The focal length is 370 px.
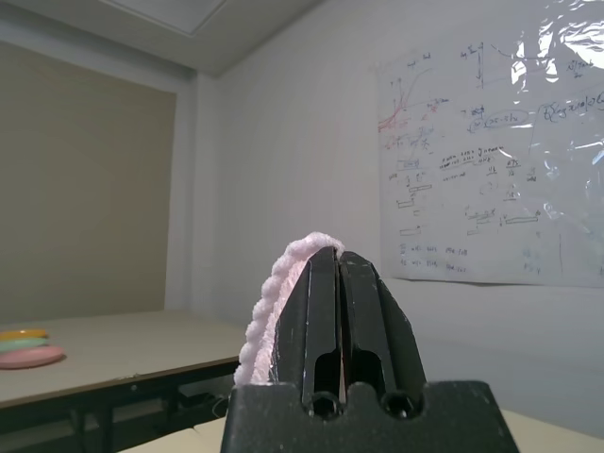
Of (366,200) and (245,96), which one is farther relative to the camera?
(245,96)

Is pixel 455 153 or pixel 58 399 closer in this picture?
pixel 58 399

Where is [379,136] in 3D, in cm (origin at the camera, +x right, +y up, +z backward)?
(35.5, 39.9, -163.1)

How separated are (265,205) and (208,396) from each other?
45.38 inches

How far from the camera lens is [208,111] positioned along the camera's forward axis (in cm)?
272.0

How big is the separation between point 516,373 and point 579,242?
44.6 cm

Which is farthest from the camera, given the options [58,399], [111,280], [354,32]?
[111,280]

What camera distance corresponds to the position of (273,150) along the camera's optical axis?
86.43 inches

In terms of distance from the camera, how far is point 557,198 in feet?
3.702

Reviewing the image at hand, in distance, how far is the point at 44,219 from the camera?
2103mm

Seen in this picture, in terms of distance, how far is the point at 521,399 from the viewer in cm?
114.8

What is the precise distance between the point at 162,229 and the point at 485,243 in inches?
78.96

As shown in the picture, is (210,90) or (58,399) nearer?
(58,399)

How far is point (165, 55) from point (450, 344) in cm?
245.4

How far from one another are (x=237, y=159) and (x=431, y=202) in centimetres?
144.6

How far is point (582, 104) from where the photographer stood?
3.613ft

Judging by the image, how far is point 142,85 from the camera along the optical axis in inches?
99.43

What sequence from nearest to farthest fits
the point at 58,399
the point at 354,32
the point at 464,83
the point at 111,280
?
the point at 58,399, the point at 464,83, the point at 354,32, the point at 111,280

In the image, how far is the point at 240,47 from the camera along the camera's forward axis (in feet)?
7.927

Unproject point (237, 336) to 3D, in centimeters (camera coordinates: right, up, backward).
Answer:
(-27.3, -48.5, -165.8)

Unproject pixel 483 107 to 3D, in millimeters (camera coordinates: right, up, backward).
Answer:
(656, 428, -1312)

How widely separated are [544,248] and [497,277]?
166mm

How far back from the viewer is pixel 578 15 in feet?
3.706
